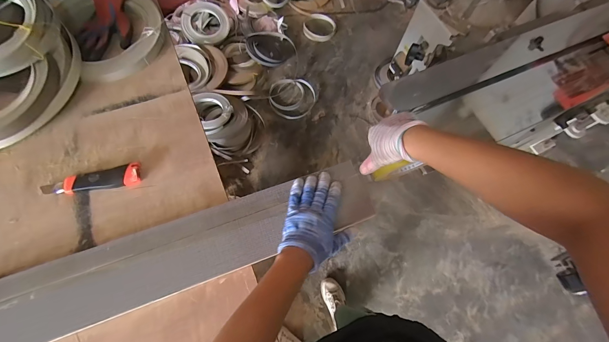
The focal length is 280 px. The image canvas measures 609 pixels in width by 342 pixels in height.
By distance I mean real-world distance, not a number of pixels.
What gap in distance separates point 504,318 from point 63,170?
177.2cm

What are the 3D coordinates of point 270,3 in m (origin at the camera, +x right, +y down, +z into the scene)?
(-0.243, -1.217, 1.990)

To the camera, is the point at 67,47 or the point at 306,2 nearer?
the point at 67,47

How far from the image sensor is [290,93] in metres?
1.775

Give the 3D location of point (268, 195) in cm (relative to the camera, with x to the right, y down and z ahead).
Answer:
(-6.6, 4.5, 50.6)

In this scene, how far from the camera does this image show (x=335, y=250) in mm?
449

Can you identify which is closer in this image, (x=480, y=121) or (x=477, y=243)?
(x=477, y=243)

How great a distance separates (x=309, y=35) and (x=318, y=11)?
0.814 ft

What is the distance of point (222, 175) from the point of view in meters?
1.550

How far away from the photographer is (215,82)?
5.591 feet

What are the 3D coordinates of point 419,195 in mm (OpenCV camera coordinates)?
(625, 132, 1498)

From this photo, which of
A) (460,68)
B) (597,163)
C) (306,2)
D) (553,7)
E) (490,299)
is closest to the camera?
(460,68)

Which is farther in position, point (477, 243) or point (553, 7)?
point (477, 243)

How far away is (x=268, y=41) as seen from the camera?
1838mm

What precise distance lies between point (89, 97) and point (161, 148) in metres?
0.222

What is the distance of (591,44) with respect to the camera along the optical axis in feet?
2.312

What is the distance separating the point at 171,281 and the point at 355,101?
5.037 feet

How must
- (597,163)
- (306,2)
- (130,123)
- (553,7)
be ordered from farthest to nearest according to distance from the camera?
(306,2) > (597,163) > (553,7) > (130,123)

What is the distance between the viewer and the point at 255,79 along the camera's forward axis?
1749mm

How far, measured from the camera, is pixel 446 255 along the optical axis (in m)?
1.418

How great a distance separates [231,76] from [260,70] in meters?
0.186

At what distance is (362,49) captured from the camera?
1919mm

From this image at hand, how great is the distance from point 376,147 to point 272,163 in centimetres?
117.0
